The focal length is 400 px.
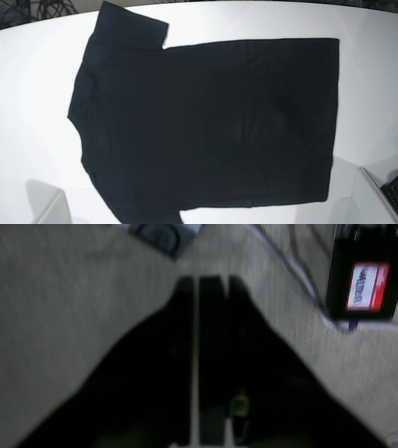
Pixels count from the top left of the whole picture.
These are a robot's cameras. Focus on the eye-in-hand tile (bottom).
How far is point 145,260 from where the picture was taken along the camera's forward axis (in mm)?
599

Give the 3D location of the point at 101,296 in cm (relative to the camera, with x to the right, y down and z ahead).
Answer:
(-15.9, -6.6, 64.8)

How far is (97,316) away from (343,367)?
0.451 metres

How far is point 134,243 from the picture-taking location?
1.913 ft

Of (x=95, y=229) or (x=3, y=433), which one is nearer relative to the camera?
(x=95, y=229)

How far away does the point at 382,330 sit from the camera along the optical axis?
66.5 cm

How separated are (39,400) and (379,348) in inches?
26.21

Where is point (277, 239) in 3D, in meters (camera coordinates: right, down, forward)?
(0.114, -0.141, 0.563)

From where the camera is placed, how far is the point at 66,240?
0.592 meters

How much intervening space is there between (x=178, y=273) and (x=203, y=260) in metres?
0.045

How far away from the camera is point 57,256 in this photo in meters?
0.612

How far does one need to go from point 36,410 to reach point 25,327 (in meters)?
0.221

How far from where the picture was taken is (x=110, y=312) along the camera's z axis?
0.667 metres

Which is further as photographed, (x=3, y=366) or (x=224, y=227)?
(x=3, y=366)

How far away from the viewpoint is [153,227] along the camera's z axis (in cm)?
53.2

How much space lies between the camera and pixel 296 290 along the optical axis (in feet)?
2.047
